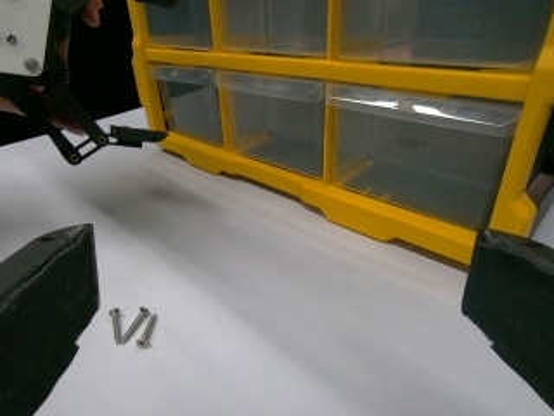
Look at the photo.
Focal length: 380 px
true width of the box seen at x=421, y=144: 109 mm
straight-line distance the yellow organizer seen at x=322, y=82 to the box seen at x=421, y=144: 79 mm
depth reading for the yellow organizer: 264 mm
